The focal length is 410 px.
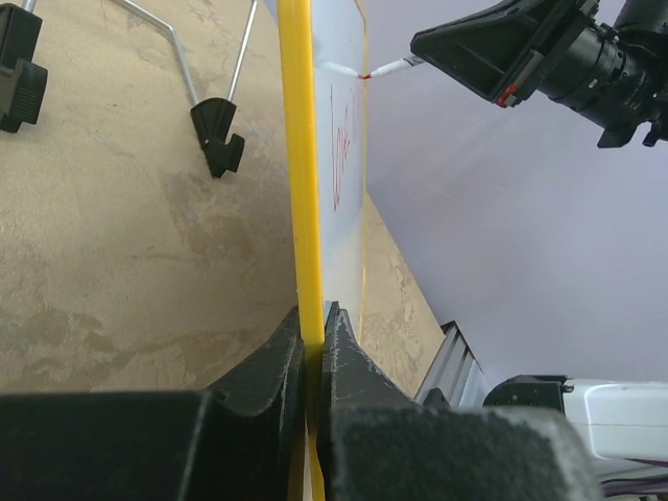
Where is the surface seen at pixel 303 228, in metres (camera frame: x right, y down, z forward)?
(-0.009, -0.006, 0.099)

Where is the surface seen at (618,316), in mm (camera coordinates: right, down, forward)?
(395, 89, 573)

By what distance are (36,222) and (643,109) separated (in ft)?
1.469

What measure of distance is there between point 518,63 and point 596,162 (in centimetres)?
30.1

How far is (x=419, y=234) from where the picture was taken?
66.3 cm

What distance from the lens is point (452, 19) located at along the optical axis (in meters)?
0.571

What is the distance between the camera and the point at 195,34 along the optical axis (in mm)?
429

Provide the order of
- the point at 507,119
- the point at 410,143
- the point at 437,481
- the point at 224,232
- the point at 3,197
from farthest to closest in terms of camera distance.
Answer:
1. the point at 410,143
2. the point at 507,119
3. the point at 224,232
4. the point at 3,197
5. the point at 437,481

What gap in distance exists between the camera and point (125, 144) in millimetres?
285

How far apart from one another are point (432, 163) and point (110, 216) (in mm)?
489

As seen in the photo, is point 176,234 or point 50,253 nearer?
point 50,253

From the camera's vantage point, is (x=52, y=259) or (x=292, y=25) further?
(x=52, y=259)

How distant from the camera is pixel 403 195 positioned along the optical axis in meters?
0.659

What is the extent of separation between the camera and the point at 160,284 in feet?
0.844

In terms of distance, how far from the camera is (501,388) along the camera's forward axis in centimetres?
35.3

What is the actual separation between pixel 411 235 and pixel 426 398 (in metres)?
0.275

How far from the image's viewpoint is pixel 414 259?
67.4 centimetres

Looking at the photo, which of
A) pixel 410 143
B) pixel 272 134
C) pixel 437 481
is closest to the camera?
pixel 437 481

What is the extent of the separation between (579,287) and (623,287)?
2.11 inches

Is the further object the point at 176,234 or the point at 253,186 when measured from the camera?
the point at 253,186

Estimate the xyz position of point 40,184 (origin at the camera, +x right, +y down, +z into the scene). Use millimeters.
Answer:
(-167, -39, 223)

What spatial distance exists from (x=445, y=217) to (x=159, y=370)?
505 mm

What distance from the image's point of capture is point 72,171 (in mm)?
243
